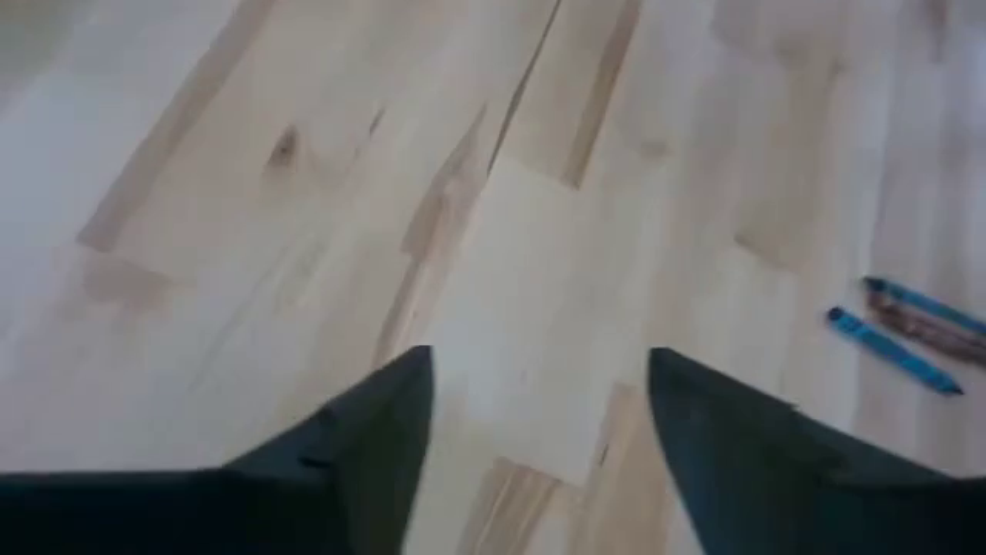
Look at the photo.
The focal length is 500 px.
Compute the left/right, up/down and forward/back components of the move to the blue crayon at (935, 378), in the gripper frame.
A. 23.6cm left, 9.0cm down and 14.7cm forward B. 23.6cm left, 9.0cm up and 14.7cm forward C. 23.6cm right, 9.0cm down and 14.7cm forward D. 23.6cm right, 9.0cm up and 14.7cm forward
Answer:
C.
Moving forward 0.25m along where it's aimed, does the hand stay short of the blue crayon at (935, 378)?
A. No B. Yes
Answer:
A.
